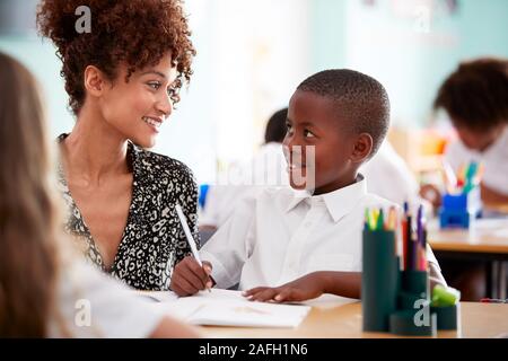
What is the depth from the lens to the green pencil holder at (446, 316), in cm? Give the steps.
Edge pixels: (430, 311), (458, 311)
Actual size parallel to the image plane: about 3.5 cm
Apparent size = 458 - 430 = 28 px
Focal length: about 1370 px
Depth = focal length * actual size / apparent size = 1370 * 3.5 / 28 = 171.2 cm
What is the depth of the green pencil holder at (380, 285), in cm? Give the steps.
Edge pixels: (381, 229), (379, 332)
Actual size parallel to the image plane: about 12.7 cm
Apparent size = sqrt((381 - 379)^2 + (332 - 229)^2) = 103 px
Depth = focal length * actual size / apparent size = 1370 * 12.7 / 103 = 168.9 cm
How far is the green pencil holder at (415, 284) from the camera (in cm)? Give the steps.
Edge pixels: (400, 283), (428, 283)
Actual size parallel to the image plane: about 3.5 cm
Apparent size = 428 - 400 = 28 px
Depth = focal length * actual size / apparent size = 1370 * 3.5 / 28 = 171.2 cm
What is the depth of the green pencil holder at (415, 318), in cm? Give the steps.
Edge pixels: (389, 321), (435, 321)
Actual size parallel to the image plane: about 5.7 cm
Apparent size = 435 - 389 = 46 px
Depth = focal length * actual size / apparent size = 1370 * 5.7 / 46 = 169.8 cm
